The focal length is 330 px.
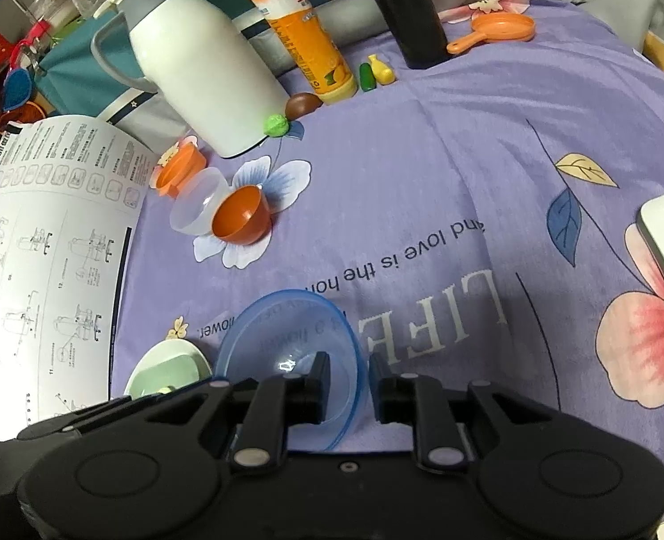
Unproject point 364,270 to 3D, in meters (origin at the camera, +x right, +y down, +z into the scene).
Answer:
(0.026, 0.001, 0.258)

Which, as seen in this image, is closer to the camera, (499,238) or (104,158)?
(499,238)

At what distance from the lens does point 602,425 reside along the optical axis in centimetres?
12.6

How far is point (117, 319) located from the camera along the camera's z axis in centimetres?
46.5

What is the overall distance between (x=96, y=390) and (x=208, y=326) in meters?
0.290

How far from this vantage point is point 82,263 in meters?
0.443

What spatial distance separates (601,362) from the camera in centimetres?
14.2

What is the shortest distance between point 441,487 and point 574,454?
29 mm

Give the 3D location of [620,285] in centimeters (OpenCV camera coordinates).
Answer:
(18.6, 0.8, 15.2)

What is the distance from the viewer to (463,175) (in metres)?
0.255

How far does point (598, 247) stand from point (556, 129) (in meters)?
0.126

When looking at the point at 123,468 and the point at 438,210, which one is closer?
the point at 123,468

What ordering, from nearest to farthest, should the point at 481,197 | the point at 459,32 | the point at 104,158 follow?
the point at 481,197
the point at 459,32
the point at 104,158

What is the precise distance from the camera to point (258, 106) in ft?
1.363

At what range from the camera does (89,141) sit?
492mm

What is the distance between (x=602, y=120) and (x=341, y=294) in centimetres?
29.3

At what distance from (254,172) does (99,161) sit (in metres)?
0.376

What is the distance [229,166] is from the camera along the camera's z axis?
0.459 metres

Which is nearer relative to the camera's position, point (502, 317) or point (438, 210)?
point (502, 317)

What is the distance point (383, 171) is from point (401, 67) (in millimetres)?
210

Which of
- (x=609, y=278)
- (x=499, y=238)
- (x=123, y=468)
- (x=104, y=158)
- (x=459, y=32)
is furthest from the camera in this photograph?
(x=104, y=158)

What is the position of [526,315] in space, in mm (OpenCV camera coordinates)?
(123, 28, 181)

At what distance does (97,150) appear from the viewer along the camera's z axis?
0.502m
